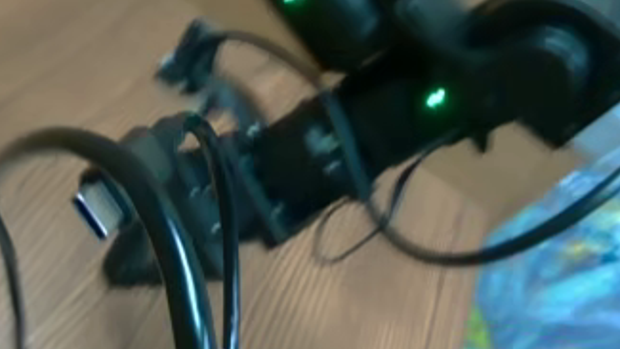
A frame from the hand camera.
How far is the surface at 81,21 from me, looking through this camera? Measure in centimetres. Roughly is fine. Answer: 83 centimetres
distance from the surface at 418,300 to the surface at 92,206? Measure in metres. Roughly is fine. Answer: 0.60 metres
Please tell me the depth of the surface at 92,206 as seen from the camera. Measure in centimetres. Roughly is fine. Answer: 31 centimetres
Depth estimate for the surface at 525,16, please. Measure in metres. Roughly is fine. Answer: 0.27 metres
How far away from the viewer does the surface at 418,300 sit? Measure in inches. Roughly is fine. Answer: 33 inches
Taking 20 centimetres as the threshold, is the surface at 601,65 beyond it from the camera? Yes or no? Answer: Yes
